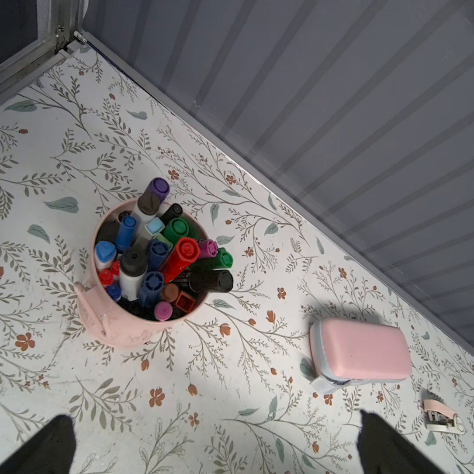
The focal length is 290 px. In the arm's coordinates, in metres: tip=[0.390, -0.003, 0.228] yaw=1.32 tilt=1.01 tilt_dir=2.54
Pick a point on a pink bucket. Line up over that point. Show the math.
Pink bucket: pixel (99, 315)
Spot straight below the gripper: (101, 420)
Offset right in the image ≈ -0.028 m
Offset up in the image ≈ 0.059 m
Image right, in the arm's axes = (cos(yaw), sin(yaw)) = (cos(1.32), sin(1.32)) = (0.248, 0.969)
Image up, in the arm's axes = (-sin(yaw), cos(yaw)) = (-0.969, 0.248)
Move = offset right × image right + offset up × image up = -0.028 × (0.248, 0.969) + 0.059 × (-0.969, 0.248) = (-0.064, -0.013) m
Goal = tip + move = (0.390, -0.003) + (-0.064, -0.013) = (0.326, -0.016) m
Distance to move = √((-0.064)² + (-0.013)²) = 0.065 m
Lined up to begin with (within 0.02 m)? 0.065 ≥ 0.02, so no
